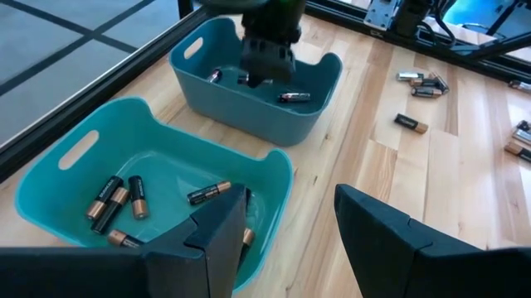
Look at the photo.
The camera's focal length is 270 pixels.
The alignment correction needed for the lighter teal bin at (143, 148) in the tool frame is 161 mm left and 51 mm down.
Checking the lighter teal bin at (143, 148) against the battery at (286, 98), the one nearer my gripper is the lighter teal bin.
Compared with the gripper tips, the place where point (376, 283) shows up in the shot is lower.
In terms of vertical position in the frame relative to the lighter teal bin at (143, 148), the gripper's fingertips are further down.
